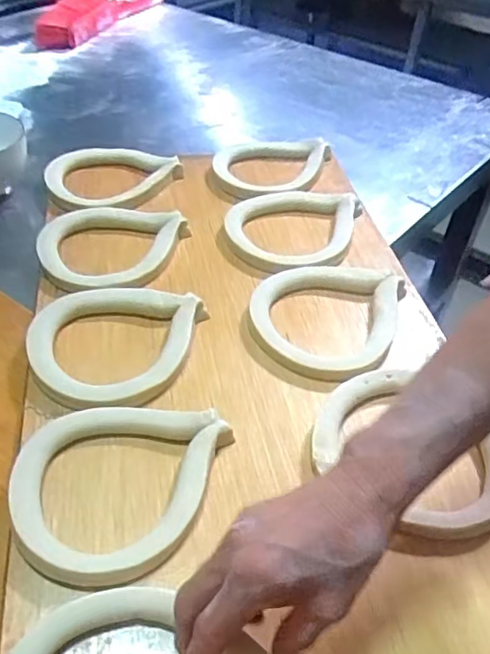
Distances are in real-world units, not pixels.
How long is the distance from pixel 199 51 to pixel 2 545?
1.13 metres

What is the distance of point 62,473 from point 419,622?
0.923 ft

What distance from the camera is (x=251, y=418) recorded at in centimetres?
48.6

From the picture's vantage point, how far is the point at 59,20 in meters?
1.25

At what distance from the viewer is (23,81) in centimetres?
108.6

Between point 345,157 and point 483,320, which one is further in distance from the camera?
point 345,157

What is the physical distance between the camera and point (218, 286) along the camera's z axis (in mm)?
618

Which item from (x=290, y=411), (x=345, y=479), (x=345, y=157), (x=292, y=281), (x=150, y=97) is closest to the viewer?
(x=345, y=479)

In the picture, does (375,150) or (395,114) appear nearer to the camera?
(375,150)

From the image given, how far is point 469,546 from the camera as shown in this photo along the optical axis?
1.310 feet

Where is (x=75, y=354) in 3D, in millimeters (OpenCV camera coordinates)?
(-167, 28, 556)

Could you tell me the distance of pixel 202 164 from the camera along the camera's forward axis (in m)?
0.85

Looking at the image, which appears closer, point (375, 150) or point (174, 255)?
point (174, 255)

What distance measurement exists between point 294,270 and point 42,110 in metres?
0.60

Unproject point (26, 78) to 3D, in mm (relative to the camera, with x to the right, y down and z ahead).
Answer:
(-402, -452, 1095)

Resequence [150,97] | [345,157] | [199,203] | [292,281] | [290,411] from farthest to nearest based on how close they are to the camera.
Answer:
[150,97]
[345,157]
[199,203]
[292,281]
[290,411]

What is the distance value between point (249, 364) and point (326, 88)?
0.75 meters

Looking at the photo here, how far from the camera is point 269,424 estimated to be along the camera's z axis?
48.3 cm

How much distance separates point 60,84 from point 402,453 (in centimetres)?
101.6

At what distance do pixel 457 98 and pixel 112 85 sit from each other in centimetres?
61.4

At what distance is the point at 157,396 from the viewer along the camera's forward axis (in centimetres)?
48.6

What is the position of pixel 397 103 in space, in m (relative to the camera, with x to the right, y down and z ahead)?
(0.272, -0.394, 1.067)

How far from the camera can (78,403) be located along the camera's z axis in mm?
471
